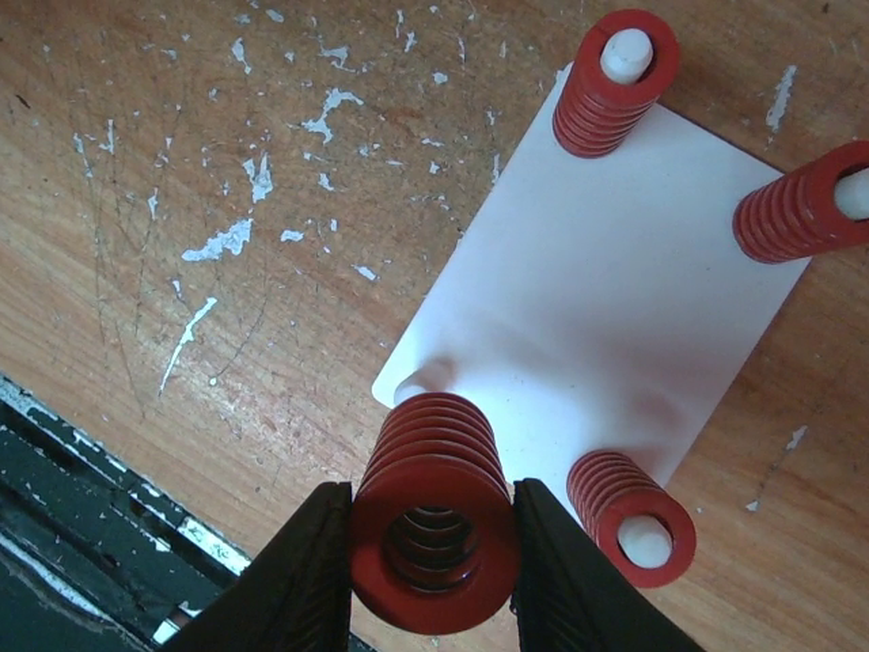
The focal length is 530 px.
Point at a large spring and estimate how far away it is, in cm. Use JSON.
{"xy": [599, 109], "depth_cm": 16.6}
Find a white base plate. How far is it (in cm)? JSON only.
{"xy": [599, 309], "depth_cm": 20.9}
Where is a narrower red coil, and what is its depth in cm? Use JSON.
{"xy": [611, 489], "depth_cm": 16.7}
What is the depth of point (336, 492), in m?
0.09
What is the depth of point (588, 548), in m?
0.07
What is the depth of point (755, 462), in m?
0.22
